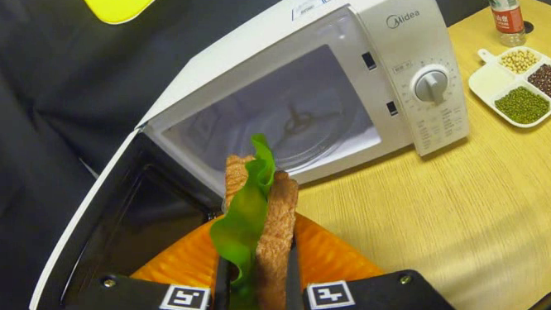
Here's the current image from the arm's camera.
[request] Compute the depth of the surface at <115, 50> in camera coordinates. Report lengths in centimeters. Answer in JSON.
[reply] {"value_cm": 55.5}
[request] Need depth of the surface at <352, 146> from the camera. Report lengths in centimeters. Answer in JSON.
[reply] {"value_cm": 36.9}
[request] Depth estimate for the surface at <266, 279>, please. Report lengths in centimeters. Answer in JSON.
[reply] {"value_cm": 10.6}
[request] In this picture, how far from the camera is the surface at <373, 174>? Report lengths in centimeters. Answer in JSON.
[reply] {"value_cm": 36.5}
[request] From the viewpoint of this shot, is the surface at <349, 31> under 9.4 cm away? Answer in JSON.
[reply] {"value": false}
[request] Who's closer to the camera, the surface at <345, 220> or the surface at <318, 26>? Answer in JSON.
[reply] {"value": "surface at <318, 26>"}
